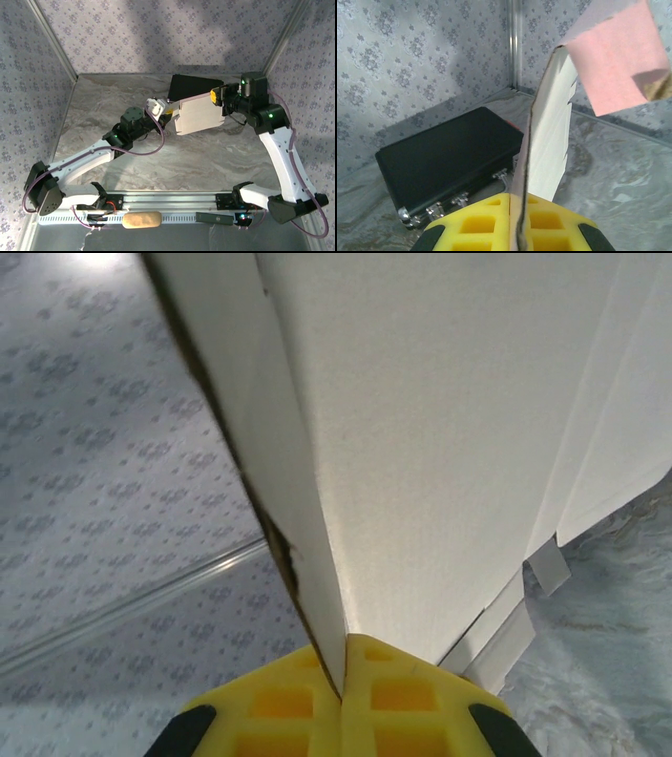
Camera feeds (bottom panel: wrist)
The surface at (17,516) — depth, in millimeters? about 576 millimeters
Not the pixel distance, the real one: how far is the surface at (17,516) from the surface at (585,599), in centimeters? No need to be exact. about 77 centimeters
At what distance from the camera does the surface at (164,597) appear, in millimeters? about 890 millimeters
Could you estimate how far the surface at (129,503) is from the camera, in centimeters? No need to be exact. about 68 centimeters
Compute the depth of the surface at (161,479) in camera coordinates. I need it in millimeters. about 678 millimeters
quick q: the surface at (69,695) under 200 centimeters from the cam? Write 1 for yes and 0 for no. 1
